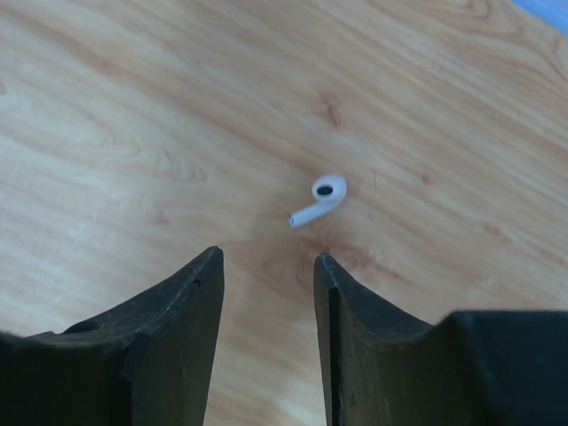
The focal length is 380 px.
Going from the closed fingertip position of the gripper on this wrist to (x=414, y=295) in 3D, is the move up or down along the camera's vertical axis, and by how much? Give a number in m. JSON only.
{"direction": "down", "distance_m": 0.025}

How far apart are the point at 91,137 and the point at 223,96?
0.06 m

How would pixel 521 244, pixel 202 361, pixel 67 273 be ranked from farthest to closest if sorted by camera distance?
1. pixel 521 244
2. pixel 67 273
3. pixel 202 361

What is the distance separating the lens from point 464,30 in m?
0.18

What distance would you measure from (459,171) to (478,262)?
0.157 feet

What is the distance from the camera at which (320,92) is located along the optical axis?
0.587 ft

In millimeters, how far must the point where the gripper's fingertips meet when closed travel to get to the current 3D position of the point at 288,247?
36

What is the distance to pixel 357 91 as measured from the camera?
0.592 ft

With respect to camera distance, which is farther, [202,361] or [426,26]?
[426,26]

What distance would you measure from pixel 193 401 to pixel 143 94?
13.2 centimetres

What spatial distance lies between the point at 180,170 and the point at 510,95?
166mm

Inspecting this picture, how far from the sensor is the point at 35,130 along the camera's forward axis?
16.8cm

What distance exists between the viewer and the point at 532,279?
198 mm

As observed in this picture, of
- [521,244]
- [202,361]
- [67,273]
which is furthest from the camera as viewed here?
[521,244]

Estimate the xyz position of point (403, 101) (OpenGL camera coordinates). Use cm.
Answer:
(5.8, 5.4, -18.3)

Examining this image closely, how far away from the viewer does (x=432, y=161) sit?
0.19 metres

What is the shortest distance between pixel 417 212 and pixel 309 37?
0.10 meters

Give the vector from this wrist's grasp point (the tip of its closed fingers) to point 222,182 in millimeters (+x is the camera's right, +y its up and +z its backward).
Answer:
(-22, 31, -29)

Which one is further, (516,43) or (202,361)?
(516,43)

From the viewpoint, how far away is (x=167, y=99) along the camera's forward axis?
17.3 centimetres

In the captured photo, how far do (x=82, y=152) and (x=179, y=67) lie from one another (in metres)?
0.06

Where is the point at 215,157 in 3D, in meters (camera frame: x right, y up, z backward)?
(-0.032, 0.026, -0.177)

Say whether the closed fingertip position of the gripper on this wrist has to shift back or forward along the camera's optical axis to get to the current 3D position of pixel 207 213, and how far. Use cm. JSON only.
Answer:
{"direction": "forward", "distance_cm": 3.0}

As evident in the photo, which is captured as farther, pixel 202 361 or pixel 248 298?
pixel 248 298

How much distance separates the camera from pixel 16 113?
16.7 centimetres

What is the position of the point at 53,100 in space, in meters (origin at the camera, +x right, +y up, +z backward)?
(-0.103, 0.050, -0.168)

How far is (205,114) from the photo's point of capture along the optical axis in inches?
6.88
